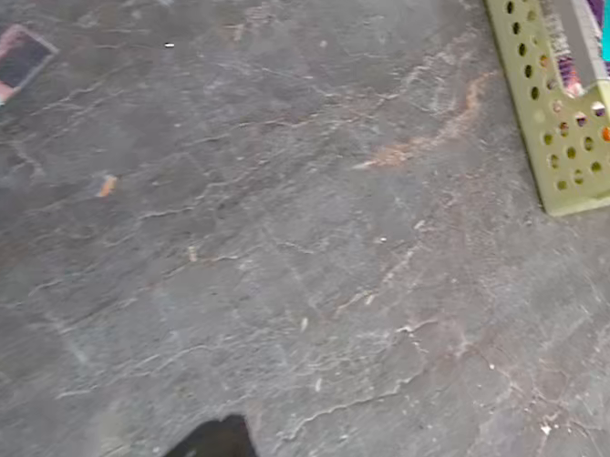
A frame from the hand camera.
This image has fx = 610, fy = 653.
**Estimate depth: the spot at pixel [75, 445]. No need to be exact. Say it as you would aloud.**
twenty-six centimetres

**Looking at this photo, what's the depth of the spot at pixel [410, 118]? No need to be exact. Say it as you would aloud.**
thirty-five centimetres

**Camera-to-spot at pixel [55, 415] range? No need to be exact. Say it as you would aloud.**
twenty-six centimetres

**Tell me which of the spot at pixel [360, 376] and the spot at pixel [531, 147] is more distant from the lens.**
the spot at pixel [531, 147]

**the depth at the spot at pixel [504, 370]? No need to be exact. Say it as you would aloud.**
thirty-three centimetres

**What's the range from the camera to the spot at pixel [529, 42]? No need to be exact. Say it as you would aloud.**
thirty-six centimetres

